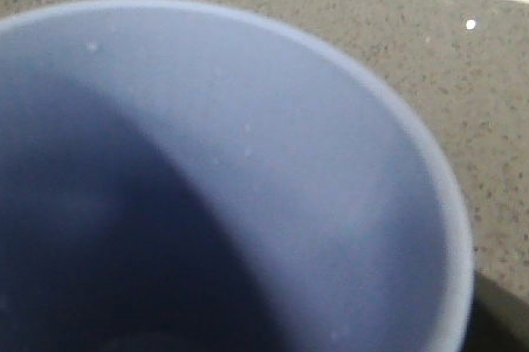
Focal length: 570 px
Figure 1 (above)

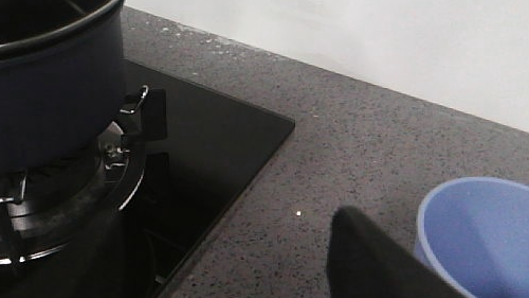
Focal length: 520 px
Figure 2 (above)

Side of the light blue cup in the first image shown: left.
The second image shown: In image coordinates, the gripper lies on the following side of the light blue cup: left.
